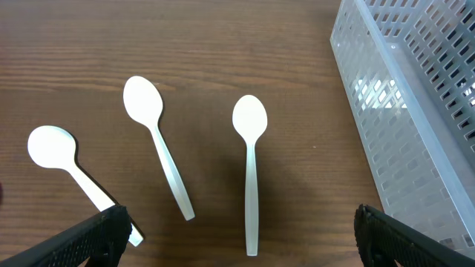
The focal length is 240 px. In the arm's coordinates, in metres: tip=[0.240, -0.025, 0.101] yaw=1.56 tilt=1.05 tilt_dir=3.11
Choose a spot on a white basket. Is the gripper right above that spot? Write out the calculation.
White basket: pixel (403, 40)
Going straight down, the gripper lands at: (230, 257)
Error right in the picture ~ 0.237 m
Error up in the picture ~ 0.277 m
Picture right, in the arm's axes = (cos(yaw), sin(yaw)) = (cos(1.56), sin(1.56)) = (0.011, 1.000)
Picture up, in the arm's axes = (-sin(yaw), cos(yaw)) = (-1.000, 0.011)
Move = error right * picture right + error up * picture up = 0.237 * (0.011, 1.000) + 0.277 * (-1.000, 0.011) = (-0.274, 0.240) m
Goal = tip + move = (0.240, -0.025) + (-0.274, 0.240) = (-0.034, 0.215) m
Distance to move = sqrt((-0.274)**2 + 0.240**2) = 0.364 m
Lined up (within 0.02 m)? 0.364 >= 0.02, so no
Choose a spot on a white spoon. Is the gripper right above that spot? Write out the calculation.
White spoon: pixel (142, 99)
Going straight down, the gripper lands at: (230, 257)
Error right in the picture ~ -0.100 m
Error up in the picture ~ 0.151 m
Picture right, in the arm's axes = (cos(yaw), sin(yaw)) = (cos(1.56), sin(1.56)) = (0.011, 1.000)
Picture up, in the arm's axes = (-sin(yaw), cos(yaw)) = (-1.000, 0.011)
Move = error right * picture right + error up * picture up = -0.100 * (0.011, 1.000) + 0.151 * (-1.000, 0.011) = (-0.152, -0.098) m
Goal = tip + move = (0.240, -0.025) + (-0.152, -0.098) = (0.088, -0.123) m
Distance to move = sqrt((-0.152)**2 + (-0.098)**2) = 0.181 m
Lined up (within 0.02 m)? 0.181 >= 0.02, so no
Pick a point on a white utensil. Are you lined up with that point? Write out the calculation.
White utensil: pixel (52, 143)
Going straight down, the gripper lands at: (230, 257)
Error right in the picture ~ -0.178 m
Error up in the picture ~ 0.096 m
Picture right, in the arm's axes = (cos(yaw), sin(yaw)) = (cos(1.56), sin(1.56)) = (0.011, 1.000)
Picture up, in the arm's axes = (-sin(yaw), cos(yaw)) = (-1.000, 0.011)
Move = error right * picture right + error up * picture up = -0.178 * (0.011, 1.000) + 0.096 * (-1.000, 0.011) = (-0.098, -0.177) m
Goal = tip + move = (0.240, -0.025) + (-0.098, -0.177) = (0.142, -0.202) m
Distance to move = sqrt((-0.098)**2 + (-0.177)**2) = 0.202 m
Lined up (within 0.02 m)? 0.202 >= 0.02, so no
